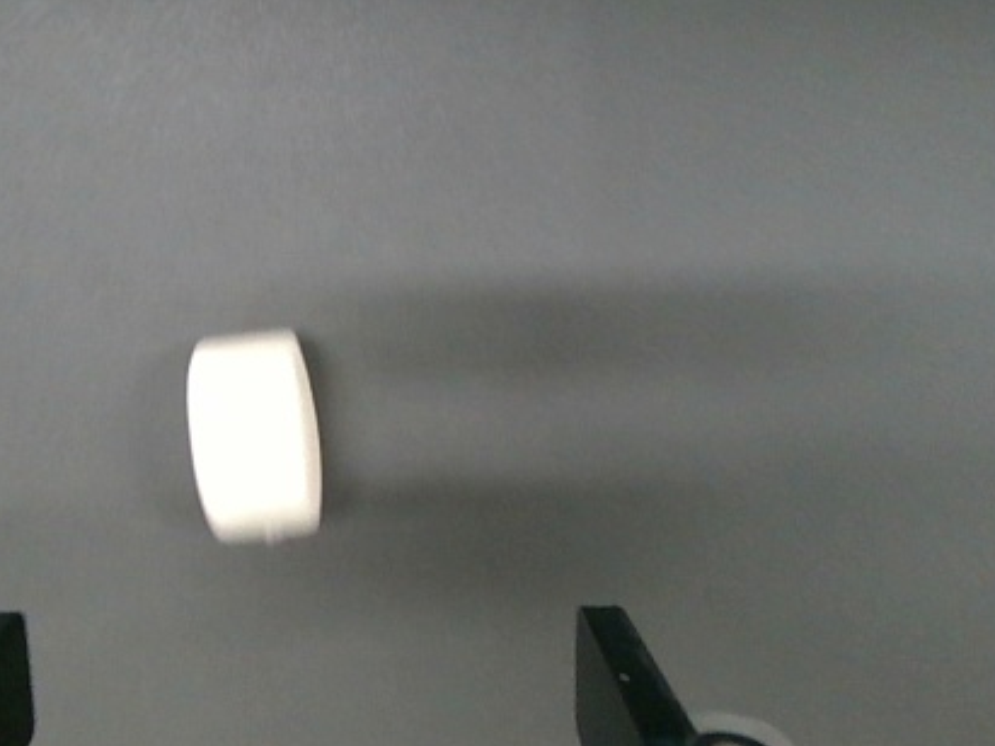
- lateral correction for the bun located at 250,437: Left by 2.4 centimeters.
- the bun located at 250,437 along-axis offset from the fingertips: 11.9 centimeters.
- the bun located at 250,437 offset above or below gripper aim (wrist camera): Up by 1.6 centimeters.
